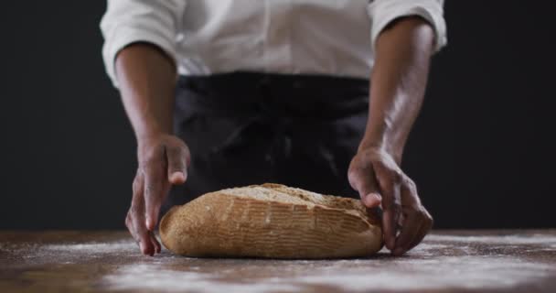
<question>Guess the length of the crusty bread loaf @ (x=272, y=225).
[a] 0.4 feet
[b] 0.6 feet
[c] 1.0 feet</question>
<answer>[c]</answer>
